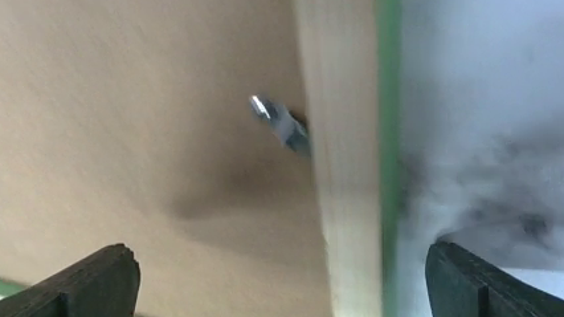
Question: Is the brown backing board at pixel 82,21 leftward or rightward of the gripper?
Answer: left

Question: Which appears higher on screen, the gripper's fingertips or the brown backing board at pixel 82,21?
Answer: the brown backing board at pixel 82,21

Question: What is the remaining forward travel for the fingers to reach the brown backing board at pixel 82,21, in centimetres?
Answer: 3.3

